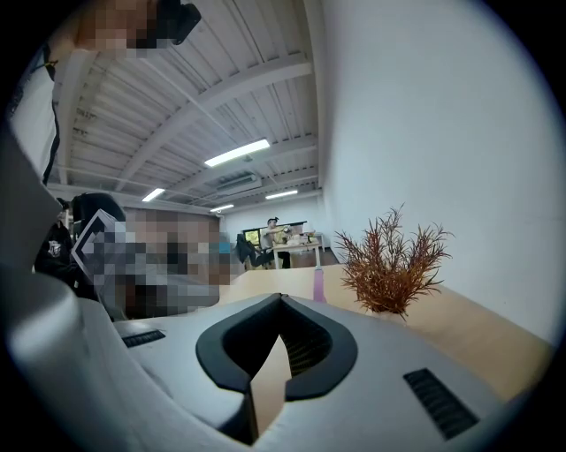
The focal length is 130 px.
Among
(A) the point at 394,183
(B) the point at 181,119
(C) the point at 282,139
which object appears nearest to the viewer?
(A) the point at 394,183

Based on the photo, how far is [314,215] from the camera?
4.63m

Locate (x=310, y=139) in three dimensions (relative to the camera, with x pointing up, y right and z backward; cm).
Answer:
(197.7, 62.9, -275.8)

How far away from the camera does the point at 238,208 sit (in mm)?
4887

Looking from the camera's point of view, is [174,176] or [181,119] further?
[174,176]

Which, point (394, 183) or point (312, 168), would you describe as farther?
point (312, 168)

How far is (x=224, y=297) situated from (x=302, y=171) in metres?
4.54

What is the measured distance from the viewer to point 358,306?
0.36 m

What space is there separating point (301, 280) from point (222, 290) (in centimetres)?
44.2

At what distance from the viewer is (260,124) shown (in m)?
2.23

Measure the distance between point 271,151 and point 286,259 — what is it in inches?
99.23

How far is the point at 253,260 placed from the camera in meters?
2.80

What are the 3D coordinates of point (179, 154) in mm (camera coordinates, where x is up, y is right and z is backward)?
(1602, -2393, -2421)

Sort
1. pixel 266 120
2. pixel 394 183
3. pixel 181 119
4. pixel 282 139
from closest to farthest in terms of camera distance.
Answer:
1. pixel 394 183
2. pixel 181 119
3. pixel 266 120
4. pixel 282 139

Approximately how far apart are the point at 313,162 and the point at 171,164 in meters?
4.11

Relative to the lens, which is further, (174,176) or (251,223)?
(251,223)

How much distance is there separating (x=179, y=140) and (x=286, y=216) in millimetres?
3739

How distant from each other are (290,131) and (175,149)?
2555 millimetres

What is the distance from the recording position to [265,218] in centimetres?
477.9

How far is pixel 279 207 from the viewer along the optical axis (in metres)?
4.77

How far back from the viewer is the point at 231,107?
166.1cm

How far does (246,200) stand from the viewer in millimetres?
4888

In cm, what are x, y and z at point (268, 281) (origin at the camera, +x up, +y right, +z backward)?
(-34.3, -9.2, -76.2)
